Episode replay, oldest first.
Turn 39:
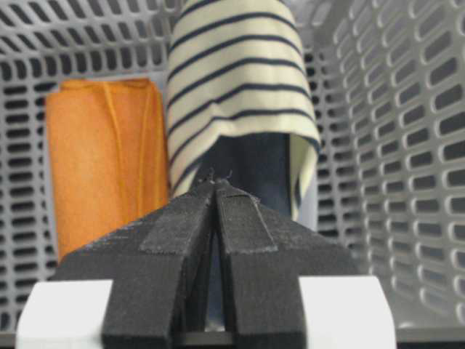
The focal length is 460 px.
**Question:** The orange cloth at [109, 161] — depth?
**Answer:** ~34.4 cm

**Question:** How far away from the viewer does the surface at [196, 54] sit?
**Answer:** ~32.2 cm

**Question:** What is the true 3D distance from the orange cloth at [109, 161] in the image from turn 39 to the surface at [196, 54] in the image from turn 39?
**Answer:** ~10.1 cm

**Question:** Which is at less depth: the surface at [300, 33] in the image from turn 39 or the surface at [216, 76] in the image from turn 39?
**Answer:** The surface at [216, 76] in the image from turn 39

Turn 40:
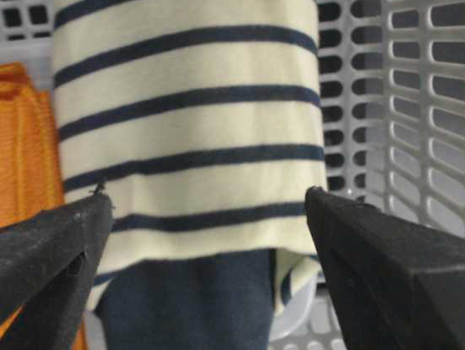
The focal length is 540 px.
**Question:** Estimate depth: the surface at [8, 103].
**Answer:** ~22.0 cm

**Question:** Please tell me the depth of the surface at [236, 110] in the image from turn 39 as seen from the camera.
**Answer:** ~29.8 cm

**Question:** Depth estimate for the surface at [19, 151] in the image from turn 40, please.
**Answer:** ~22.5 cm

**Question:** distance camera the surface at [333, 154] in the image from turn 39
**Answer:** ~45.3 cm

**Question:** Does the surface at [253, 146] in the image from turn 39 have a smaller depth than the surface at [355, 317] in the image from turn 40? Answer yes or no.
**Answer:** No

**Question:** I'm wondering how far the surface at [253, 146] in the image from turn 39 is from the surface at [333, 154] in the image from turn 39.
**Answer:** ~15.3 cm

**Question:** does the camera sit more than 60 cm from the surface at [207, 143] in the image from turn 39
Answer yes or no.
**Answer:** No

